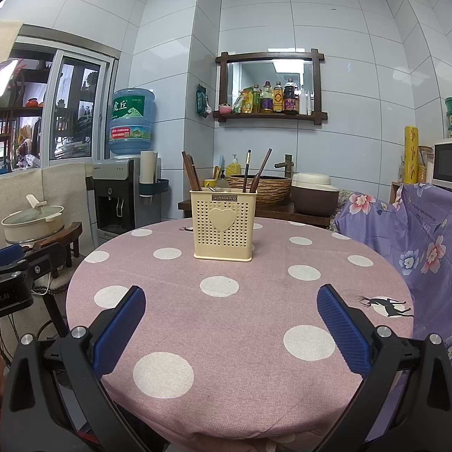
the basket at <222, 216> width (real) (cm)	13
